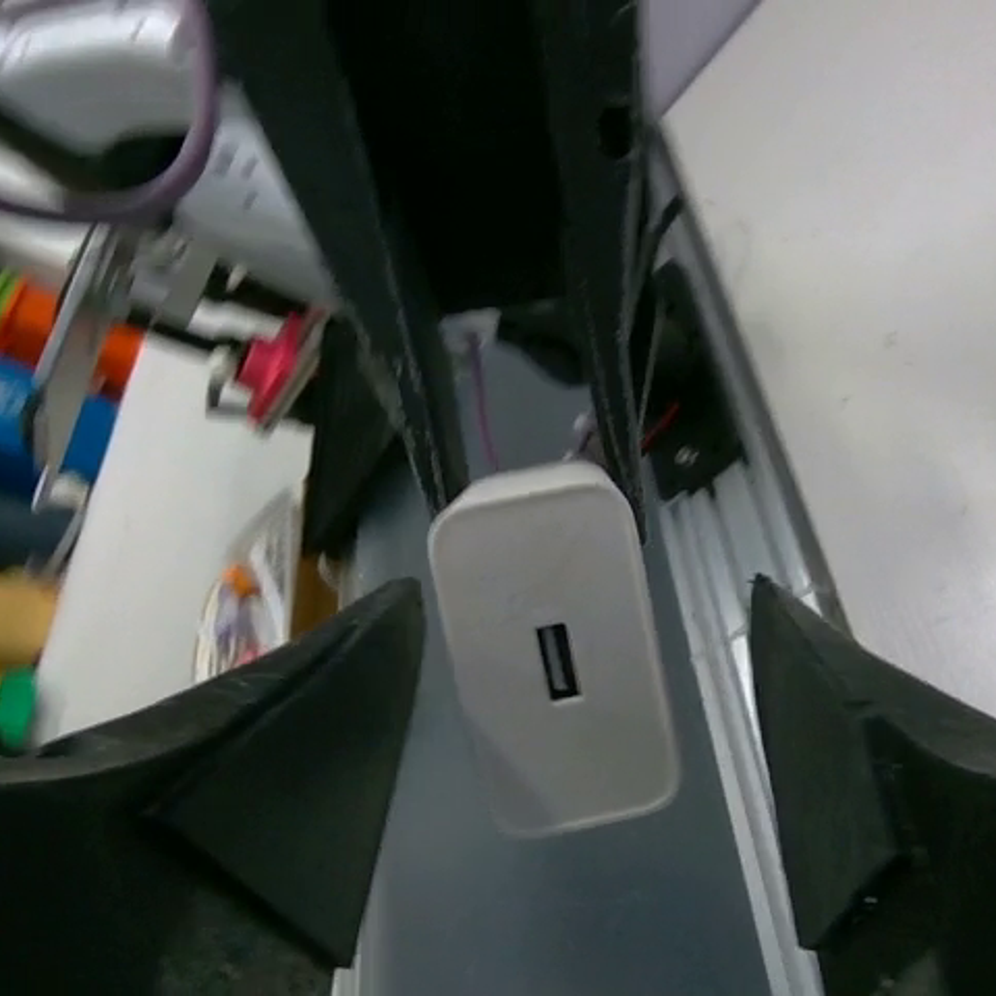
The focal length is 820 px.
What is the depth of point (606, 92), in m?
0.15
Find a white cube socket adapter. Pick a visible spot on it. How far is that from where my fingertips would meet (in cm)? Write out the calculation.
Where the fingertips would meet: at (582, 595), depth: about 14.9 cm
White cube socket adapter: at (538, 569), depth: about 12.3 cm
Forward = object depth - fingertip depth = 12.3 - 14.9 = -2.6 cm
Right of the fingertips: about -0.6 cm
Down from the fingertips: about -0.7 cm
Total distance = sqrt(forward^2 + right^2 + down^2) = sqrt((-2.6)^2 + (-0.6)^2 + (-0.7)^2) = 2.8 cm
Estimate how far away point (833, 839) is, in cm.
9.1
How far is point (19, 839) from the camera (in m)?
0.05
